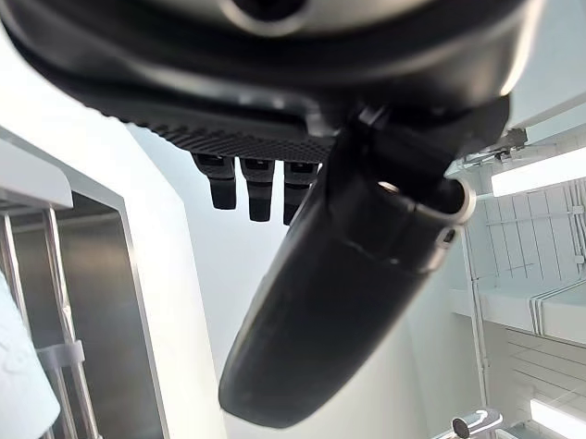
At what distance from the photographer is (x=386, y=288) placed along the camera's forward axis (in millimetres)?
61

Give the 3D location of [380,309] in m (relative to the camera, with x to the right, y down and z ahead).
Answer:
(0.020, 0.021, 0.063)

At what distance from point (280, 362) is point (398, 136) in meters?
0.06

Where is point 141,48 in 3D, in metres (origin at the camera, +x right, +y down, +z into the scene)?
(-0.023, -0.026, 0.045)

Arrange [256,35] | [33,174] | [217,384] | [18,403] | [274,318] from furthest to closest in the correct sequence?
[217,384], [33,174], [18,403], [274,318], [256,35]

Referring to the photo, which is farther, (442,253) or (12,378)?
(12,378)

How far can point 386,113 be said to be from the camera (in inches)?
2.08

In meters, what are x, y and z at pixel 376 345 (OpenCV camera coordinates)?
(0.021, 0.032, 0.069)

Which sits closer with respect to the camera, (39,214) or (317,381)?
(317,381)

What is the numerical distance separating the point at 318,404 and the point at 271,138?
0.236 feet

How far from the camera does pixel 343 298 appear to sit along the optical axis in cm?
6.2

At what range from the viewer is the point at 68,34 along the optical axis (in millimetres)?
45

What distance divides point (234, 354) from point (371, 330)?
40 mm

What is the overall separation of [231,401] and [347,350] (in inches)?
1.55

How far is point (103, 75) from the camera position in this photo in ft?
0.16

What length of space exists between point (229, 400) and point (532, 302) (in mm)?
2354

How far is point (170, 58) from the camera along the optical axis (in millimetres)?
46

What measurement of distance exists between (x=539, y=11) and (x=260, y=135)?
5.1 centimetres

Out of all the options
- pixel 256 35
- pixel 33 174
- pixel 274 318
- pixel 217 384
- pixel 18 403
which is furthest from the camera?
pixel 217 384

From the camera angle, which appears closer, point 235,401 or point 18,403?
point 235,401

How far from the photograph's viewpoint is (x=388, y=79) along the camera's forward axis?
0.152ft

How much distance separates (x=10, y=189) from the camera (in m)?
0.19

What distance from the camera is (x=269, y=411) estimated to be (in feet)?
0.26
